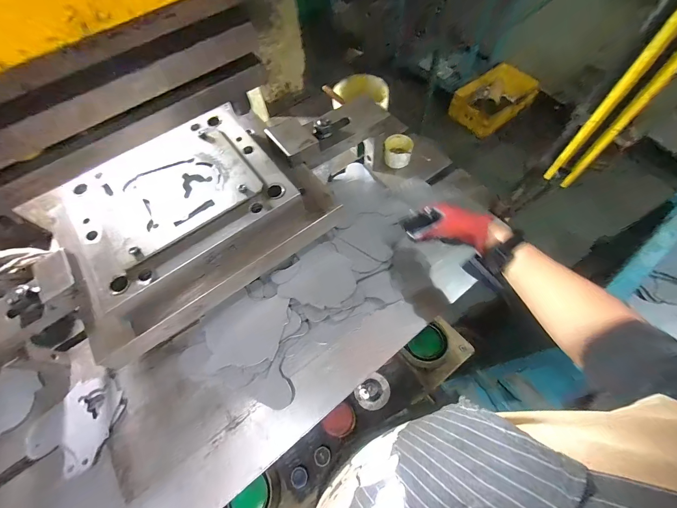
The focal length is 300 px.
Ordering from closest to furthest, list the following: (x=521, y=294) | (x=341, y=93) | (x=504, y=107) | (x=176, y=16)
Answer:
(x=176, y=16)
(x=521, y=294)
(x=341, y=93)
(x=504, y=107)

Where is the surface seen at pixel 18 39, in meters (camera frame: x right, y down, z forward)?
(-0.139, -0.093, 0.128)

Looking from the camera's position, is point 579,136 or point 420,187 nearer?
point 579,136

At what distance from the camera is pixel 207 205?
18.45 inches

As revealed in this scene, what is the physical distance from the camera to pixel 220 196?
472 millimetres

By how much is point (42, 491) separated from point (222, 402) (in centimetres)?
30.2

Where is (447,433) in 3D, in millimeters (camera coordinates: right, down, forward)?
(88, 145, 239)

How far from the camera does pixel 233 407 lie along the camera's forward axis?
0.518 m

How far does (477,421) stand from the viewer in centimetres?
22.4

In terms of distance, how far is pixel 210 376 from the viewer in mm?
546

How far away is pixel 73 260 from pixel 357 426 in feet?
1.878

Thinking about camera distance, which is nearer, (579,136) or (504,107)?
(579,136)

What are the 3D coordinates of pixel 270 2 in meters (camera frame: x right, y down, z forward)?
(-0.160, -0.586, 0.691)

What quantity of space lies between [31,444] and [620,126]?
3.742 feet

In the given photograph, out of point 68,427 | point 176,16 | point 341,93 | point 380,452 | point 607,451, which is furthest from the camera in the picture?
point 341,93

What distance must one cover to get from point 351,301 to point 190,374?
326 mm

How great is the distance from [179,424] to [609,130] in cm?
90.2

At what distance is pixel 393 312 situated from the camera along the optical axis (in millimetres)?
563

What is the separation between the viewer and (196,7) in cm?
21.1

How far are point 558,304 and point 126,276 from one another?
58.8 centimetres

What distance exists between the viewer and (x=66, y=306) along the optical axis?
468 mm

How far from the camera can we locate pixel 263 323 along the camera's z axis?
1.996 feet

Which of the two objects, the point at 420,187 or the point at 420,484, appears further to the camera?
the point at 420,187
